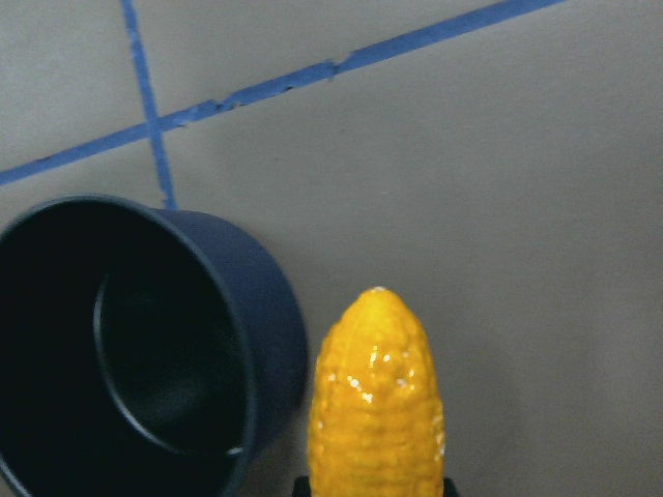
In this picture, how far from the camera is pixel (326, 275) in inches? Answer: 11.2 inches
What distance is there between pixel (480, 386) and the small orange-yellow corn cob near (378, 400) in inches? Answer: 6.4 inches
Distance, pixel (521, 402) to pixel (496, 342) in inches? Answer: 1.3 inches
Judging by depth only, is the small orange-yellow corn cob near (378, 400) nearer to the viewer than pixel (498, 334)? (Y/N) Answer: Y
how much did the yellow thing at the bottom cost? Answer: Can't tell its price from the photo.
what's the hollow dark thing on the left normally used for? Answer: It's normally used for holding things, like a drink or small items.
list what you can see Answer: yellow corn cob, dark round container, pale surface with blue lines
